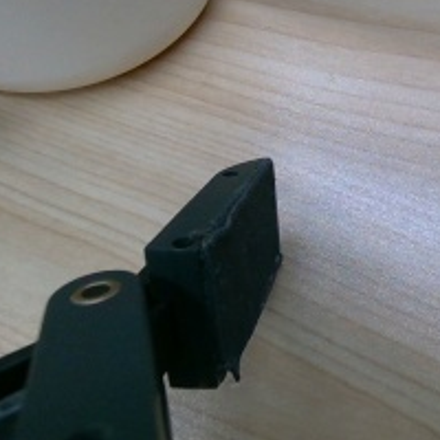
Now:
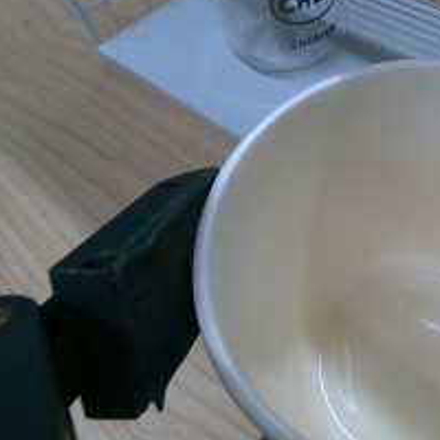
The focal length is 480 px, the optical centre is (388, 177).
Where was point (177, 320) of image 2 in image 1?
on the gripper
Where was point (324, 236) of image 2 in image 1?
out of view
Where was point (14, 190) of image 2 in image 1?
out of view
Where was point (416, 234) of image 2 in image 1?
out of view
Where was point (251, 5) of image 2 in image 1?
out of view
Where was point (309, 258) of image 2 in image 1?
out of view
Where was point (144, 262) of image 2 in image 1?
on the gripper
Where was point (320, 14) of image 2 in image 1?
out of view
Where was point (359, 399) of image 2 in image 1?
out of view
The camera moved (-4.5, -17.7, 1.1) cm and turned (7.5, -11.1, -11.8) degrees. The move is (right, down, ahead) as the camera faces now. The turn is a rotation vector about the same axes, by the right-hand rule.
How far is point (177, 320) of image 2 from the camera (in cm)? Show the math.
In image 1: it moves with the camera, so can't triangulate
Depth by eye ≈ 7.5 cm
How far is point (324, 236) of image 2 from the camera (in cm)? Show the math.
In image 1: out of view, so can't triangulate
Depth by eye ≈ 11.5 cm
